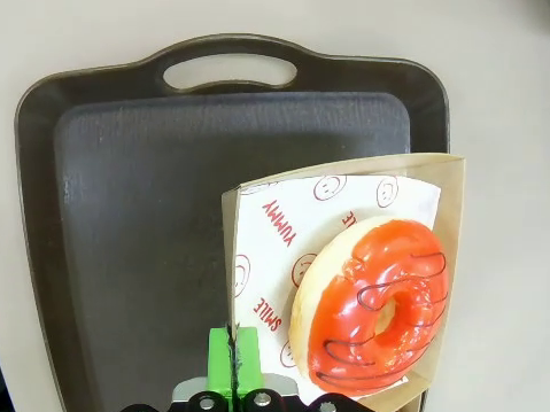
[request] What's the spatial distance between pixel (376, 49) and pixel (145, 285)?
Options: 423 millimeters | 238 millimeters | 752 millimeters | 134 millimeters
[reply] 238 millimeters
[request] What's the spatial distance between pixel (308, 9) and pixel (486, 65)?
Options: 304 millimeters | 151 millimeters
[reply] 151 millimeters
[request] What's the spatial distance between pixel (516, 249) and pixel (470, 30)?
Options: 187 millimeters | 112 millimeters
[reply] 187 millimeters
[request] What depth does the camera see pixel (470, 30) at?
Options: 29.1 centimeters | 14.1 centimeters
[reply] 29.1 centimeters
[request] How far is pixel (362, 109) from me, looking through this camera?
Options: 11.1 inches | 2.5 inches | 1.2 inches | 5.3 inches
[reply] 11.1 inches
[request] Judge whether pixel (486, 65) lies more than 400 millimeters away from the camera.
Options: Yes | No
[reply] No
